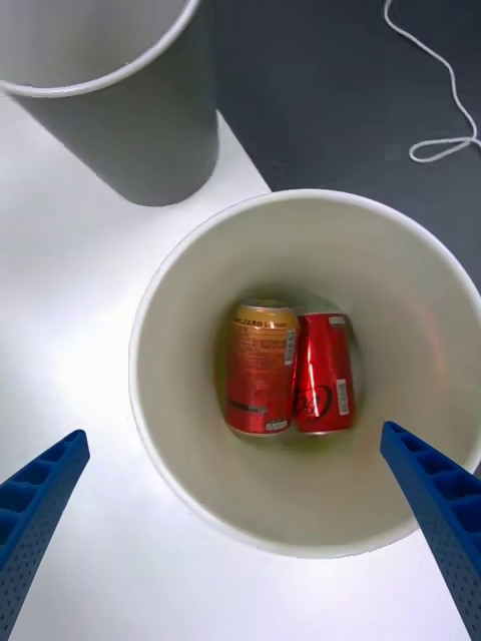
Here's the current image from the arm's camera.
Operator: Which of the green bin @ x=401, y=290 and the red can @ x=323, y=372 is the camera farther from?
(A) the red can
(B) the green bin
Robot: (A)
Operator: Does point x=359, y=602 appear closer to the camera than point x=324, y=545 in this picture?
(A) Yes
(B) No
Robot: (B)
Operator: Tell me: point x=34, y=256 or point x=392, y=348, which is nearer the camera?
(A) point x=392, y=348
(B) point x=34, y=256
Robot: (A)
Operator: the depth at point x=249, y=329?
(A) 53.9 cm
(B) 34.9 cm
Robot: (B)
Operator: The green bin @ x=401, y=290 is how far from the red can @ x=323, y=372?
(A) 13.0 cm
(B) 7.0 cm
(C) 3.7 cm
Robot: (A)
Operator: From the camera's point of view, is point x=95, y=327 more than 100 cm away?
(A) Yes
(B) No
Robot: (B)
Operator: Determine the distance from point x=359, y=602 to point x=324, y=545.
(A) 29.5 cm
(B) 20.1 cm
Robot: (A)
